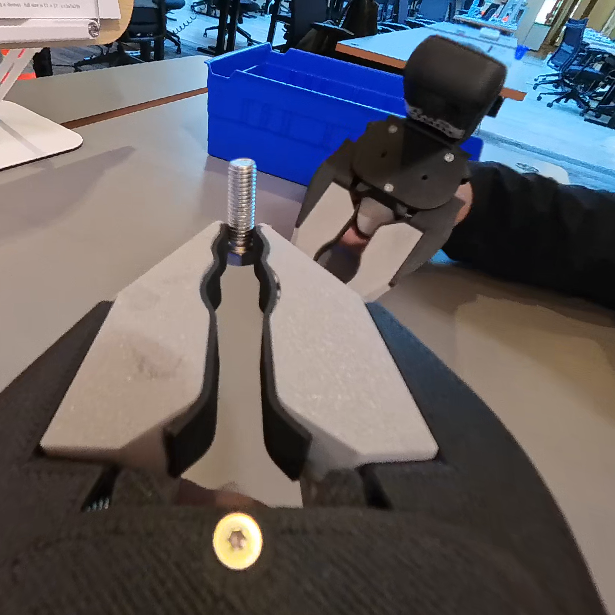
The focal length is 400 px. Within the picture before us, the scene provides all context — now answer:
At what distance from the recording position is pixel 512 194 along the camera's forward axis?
0.37m

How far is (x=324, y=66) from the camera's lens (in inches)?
20.87

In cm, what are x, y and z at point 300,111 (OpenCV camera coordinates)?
(-0.8, -19.6, 38.1)

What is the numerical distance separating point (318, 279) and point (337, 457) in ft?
0.15

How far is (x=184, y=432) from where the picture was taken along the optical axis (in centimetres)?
7.0

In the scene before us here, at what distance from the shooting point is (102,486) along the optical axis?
59 mm

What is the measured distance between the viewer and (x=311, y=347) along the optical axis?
8.6 centimetres

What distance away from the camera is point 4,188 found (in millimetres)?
302

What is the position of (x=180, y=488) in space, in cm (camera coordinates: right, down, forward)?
(-5.9, 8.1, 18.6)

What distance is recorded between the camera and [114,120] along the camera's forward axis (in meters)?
0.46

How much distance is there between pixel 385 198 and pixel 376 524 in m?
0.24

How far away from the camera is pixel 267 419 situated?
77 millimetres

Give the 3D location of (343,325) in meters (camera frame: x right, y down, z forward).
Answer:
(0.007, 0.003, 0.092)

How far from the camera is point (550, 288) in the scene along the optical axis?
1.341 ft

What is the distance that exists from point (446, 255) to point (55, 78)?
0.60 meters

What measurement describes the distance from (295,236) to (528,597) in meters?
0.23
